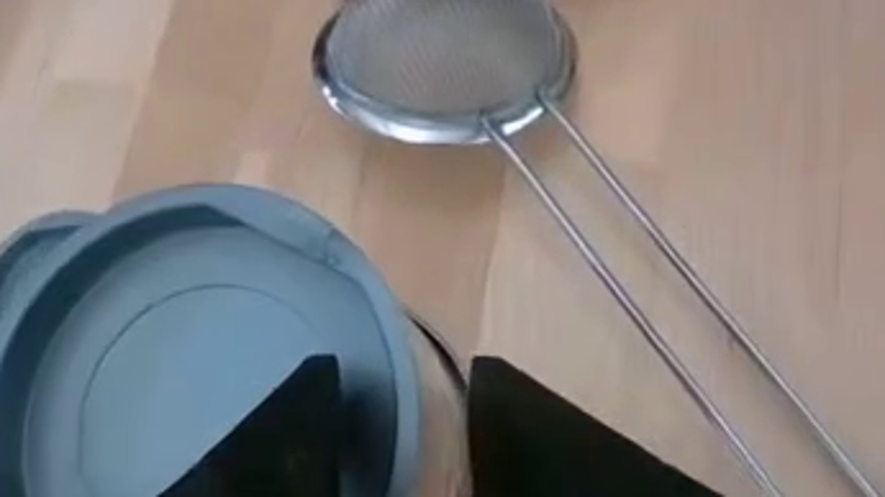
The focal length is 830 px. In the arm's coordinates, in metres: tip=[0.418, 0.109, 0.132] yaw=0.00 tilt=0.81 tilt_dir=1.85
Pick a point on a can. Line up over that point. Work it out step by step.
Can: pixel (201, 403)
Where the gripper would land: (399, 387)
Offset right in the image ≈ -0.027 m
Offset up in the image ≈ 0.000 m
Image right, in the arm's axes = (cos(yaw), sin(yaw)) = (cos(0.00), sin(0.00)) = (1.000, 0.000)
Image up, in the arm's axes = (-sin(yaw), cos(yaw)) = (0.000, 1.000)
Move = offset right × image right + offset up × image up = -0.027 × (1.000, 0.000) + 0.000 × (0.000, 1.000) = (-0.027, 0.000) m
Target = tip + move = (0.418, 0.109) + (-0.027, 0.000) = (0.391, 0.109) m
Length of the move = √((-0.027)² + 0.000²) = 0.027 m
Lined up already (within 0.02 m)? 0.027 ≥ 0.02, so no
